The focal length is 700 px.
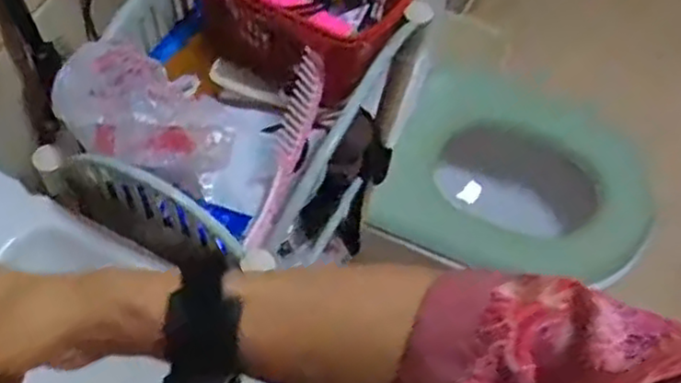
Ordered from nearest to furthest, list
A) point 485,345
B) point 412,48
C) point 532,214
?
point 485,345 < point 412,48 < point 532,214

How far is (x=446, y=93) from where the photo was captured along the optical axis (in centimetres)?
137.1

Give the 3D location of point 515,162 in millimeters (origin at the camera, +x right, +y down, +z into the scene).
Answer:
(305, -46, 1359)

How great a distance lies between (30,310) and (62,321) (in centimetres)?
1.8

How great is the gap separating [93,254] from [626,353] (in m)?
0.467

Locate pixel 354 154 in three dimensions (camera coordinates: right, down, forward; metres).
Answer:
(0.014, -0.045, 0.934)

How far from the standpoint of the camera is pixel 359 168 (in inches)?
37.05

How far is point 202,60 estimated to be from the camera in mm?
740

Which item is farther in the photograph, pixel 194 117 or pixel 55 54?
pixel 55 54

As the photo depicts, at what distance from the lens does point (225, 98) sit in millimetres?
723

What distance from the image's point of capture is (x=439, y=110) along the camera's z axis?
1396mm

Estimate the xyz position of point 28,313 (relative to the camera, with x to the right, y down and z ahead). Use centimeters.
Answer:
(-15.7, 6.1, 33.0)

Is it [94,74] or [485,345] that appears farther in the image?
[94,74]

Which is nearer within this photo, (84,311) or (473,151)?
(84,311)

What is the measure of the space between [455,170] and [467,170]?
0.028 metres

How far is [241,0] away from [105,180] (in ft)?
0.754

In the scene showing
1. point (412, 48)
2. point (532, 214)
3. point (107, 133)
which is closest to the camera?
point (107, 133)

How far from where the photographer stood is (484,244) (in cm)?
139.3

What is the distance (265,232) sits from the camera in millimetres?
646

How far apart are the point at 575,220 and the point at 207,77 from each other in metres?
0.834

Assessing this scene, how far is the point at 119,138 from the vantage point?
1.911 feet

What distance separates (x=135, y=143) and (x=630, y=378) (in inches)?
16.94

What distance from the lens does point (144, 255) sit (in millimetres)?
625
